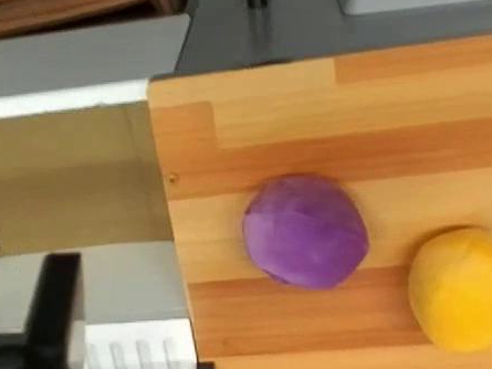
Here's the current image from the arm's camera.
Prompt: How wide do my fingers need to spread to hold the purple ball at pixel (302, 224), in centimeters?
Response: 6.6 cm

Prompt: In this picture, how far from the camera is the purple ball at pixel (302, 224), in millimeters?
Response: 432 mm

